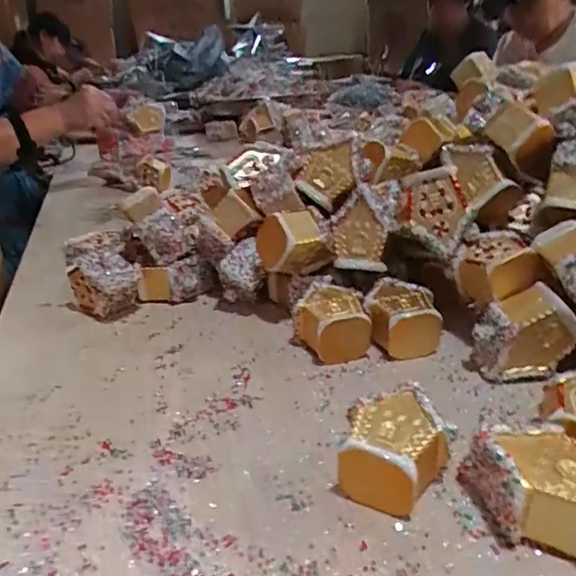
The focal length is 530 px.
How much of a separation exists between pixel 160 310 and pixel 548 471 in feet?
1.389

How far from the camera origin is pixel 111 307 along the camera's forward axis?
22.65 inches

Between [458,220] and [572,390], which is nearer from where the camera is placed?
[572,390]

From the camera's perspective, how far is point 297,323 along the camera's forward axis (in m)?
0.498

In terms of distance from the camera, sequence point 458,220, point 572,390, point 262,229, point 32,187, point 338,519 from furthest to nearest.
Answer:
point 32,187, point 262,229, point 458,220, point 572,390, point 338,519

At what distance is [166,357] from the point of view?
0.501 metres

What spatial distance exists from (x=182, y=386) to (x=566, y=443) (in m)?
0.298

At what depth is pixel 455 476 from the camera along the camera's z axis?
351mm

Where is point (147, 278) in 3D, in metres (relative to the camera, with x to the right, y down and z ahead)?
(-0.157, -0.011, 0.589)

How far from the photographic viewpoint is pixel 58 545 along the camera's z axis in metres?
0.318

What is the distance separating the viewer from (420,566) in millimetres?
292

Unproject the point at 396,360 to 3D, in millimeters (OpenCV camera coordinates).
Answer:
(97, 65, 472)

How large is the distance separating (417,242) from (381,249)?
0.125 feet

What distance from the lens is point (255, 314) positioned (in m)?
0.575

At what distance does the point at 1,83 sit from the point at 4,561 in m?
1.405

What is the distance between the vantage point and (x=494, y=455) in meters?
0.309

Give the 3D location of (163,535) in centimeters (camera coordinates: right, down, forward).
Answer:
(-7.6, 15.1, 32.0)

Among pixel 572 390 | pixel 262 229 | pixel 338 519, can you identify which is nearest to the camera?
pixel 338 519

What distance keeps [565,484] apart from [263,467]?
0.614 ft

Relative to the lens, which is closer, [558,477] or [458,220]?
[558,477]

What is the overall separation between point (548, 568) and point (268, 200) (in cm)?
41.4

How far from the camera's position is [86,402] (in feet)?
1.466

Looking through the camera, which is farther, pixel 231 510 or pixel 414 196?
pixel 414 196
